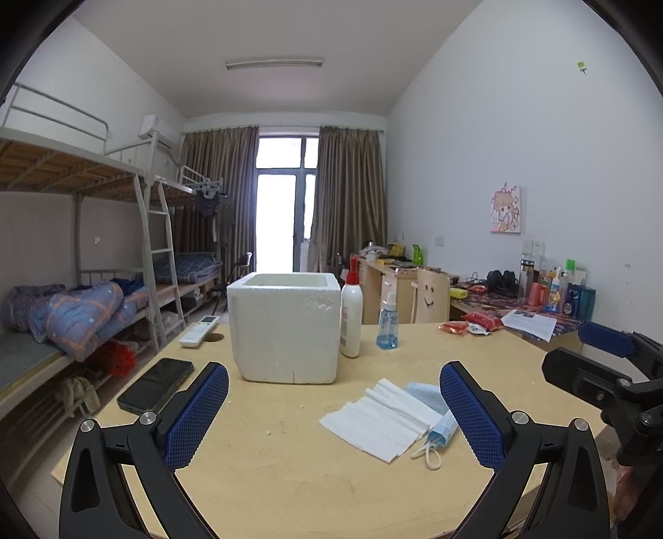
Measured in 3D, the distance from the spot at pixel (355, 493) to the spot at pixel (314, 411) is 0.150 m.
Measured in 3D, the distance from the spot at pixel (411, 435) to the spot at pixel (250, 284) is 0.355 m.
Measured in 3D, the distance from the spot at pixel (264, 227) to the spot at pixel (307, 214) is 0.699 m.
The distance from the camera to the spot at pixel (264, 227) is 3.774 m.
